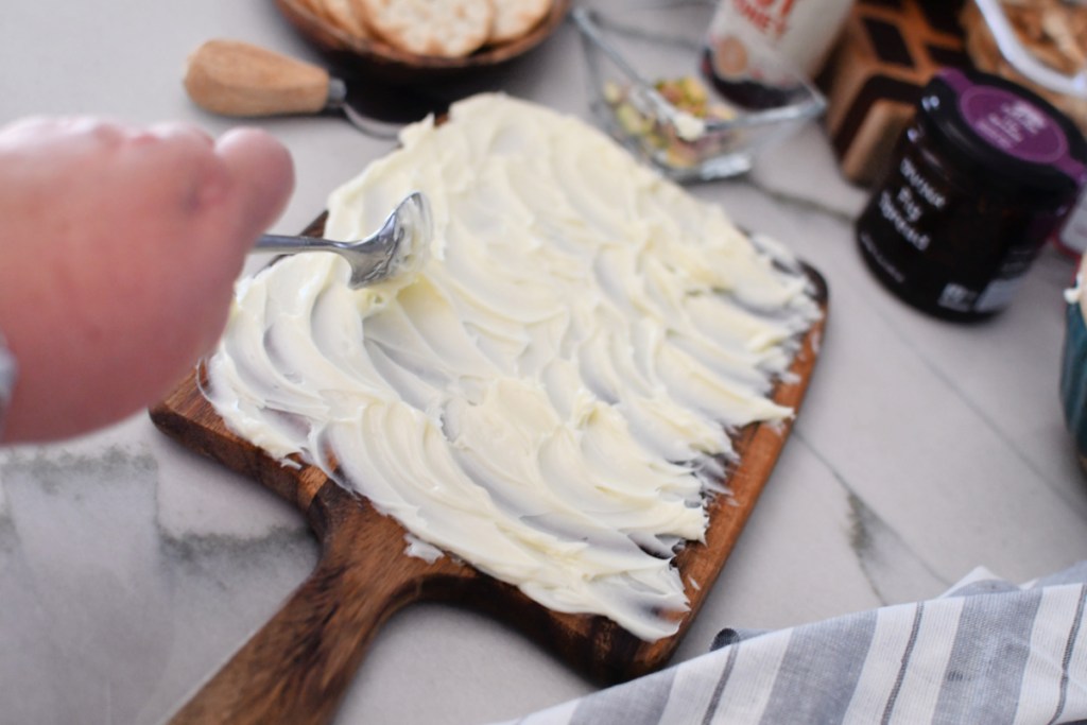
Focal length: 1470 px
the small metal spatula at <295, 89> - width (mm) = 23
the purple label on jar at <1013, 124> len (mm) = 50
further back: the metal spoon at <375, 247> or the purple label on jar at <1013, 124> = purple label on jar
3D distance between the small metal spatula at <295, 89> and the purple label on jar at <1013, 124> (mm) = 306
